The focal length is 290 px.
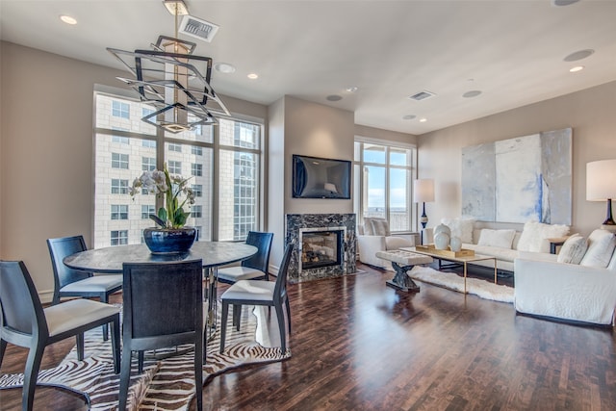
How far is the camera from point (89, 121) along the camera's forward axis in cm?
372

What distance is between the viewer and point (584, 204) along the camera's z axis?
14.9 ft

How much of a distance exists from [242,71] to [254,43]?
760 mm

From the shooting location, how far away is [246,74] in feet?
13.2

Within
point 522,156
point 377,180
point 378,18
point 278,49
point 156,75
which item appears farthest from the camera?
point 377,180

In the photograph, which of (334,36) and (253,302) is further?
(334,36)

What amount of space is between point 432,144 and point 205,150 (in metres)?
5.26

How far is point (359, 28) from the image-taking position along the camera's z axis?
2.94m

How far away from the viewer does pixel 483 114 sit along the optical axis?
5.79 meters

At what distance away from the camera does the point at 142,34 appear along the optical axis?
9.95 ft

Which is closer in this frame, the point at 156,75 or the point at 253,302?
the point at 253,302

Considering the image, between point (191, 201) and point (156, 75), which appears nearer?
point (191, 201)

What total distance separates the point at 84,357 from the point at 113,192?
235cm

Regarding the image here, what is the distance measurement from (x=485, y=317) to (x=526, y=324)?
353mm

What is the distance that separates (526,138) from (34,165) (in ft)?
24.3

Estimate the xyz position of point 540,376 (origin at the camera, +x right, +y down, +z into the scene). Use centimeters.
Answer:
(164, 121, 204)

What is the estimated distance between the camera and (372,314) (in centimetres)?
323

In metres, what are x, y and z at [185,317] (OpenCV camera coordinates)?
(-0.73, 0.66, 1.71)

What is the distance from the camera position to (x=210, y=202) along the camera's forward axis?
475 centimetres

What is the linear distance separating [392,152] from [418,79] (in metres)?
3.05

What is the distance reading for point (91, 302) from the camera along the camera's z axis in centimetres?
204

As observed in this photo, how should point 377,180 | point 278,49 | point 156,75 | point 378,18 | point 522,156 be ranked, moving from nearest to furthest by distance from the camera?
point 378,18
point 278,49
point 156,75
point 522,156
point 377,180

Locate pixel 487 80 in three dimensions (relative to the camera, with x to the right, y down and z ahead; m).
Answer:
(2.59, -1.80, 4.18)
